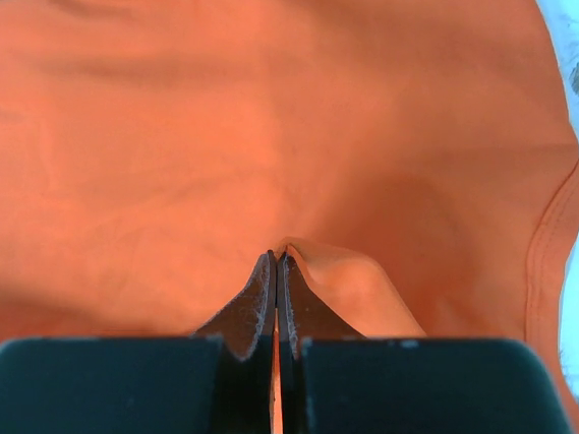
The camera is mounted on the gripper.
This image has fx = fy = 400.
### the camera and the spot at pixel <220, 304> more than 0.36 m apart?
no

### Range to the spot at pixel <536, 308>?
0.201 m

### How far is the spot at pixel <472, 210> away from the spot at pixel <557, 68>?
0.069 m

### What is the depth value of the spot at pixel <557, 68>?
0.163 m

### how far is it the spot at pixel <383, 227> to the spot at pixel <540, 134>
0.082 m

